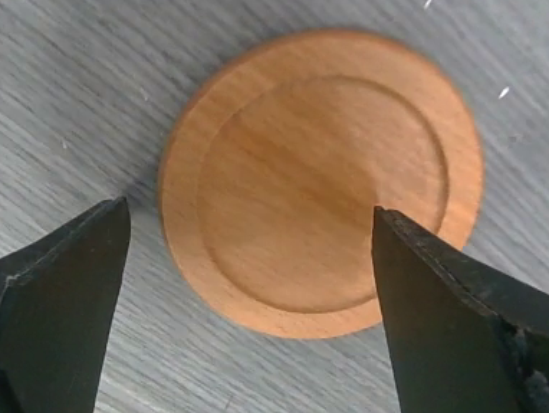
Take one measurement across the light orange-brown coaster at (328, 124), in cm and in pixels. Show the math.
Actual size ≈ 8.9 cm
Edges: (197, 289), (438, 69)
Size in pixels = √((438 - 197)² + (289 - 69)²) = 326 px
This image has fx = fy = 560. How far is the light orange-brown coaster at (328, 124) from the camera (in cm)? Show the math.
Depth = focal length × actual size / size in pixels = 560 × 8.9 / 326 = 15.3 cm
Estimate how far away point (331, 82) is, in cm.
14.4
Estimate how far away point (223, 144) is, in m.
0.147
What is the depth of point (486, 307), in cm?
8.1
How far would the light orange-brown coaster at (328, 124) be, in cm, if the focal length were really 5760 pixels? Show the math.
Depth = focal length × actual size / size in pixels = 5760 × 8.9 / 326 = 157.3 cm
